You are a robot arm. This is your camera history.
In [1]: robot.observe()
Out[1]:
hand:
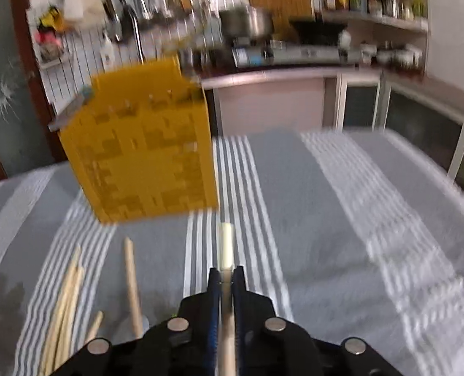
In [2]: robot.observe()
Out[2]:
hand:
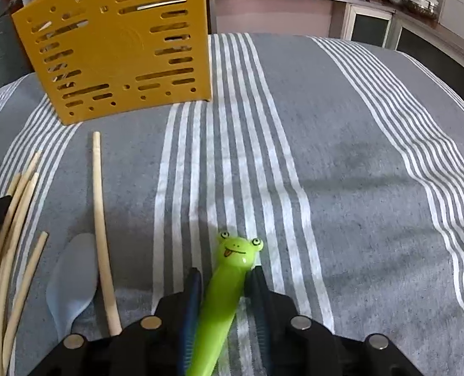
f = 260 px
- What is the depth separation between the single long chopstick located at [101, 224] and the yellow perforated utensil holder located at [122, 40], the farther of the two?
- About 2.8 cm.
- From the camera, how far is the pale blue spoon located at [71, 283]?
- About 11.5 cm.
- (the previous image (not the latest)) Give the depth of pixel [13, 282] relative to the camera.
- About 21.4 cm.
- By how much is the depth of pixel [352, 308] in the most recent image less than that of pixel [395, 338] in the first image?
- 4.1 cm.
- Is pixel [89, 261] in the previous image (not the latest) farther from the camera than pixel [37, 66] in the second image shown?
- Yes.
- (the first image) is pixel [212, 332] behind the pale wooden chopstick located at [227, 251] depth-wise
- No.
